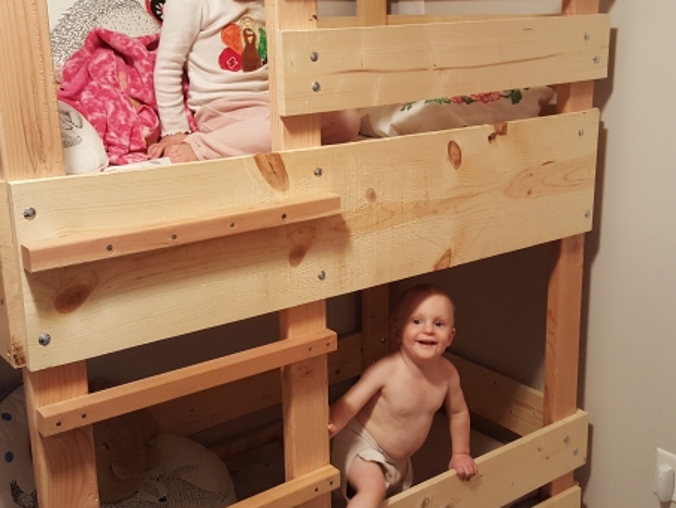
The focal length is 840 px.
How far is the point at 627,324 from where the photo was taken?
5.71 ft

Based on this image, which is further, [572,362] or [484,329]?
[484,329]

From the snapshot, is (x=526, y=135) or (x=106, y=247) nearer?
(x=106, y=247)

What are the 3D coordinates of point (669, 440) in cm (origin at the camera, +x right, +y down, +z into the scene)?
(67, 37, 170)

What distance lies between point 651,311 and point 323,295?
78cm

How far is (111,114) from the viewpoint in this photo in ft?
4.59

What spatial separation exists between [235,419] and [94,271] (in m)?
1.15

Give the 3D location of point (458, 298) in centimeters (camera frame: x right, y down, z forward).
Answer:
(31, 11, 218)

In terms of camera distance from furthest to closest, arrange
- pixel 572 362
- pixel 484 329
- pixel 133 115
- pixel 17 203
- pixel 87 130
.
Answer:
pixel 484 329 → pixel 572 362 → pixel 133 115 → pixel 87 130 → pixel 17 203

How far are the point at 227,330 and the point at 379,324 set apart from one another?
0.45 m

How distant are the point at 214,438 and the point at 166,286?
108 cm

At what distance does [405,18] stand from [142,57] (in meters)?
0.86

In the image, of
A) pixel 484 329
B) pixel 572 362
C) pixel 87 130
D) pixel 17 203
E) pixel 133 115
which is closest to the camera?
pixel 17 203

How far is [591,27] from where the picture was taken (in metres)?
1.50

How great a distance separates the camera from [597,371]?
1.82 m

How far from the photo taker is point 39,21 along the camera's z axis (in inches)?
38.2

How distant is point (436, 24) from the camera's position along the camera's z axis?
1.30m

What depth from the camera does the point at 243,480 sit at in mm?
1989

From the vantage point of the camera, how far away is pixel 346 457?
160 cm

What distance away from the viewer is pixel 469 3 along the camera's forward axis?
79.7 inches

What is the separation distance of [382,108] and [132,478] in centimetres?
88

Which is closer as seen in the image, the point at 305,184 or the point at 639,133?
the point at 305,184

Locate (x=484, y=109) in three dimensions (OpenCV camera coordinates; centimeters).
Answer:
(27, -26, 151)
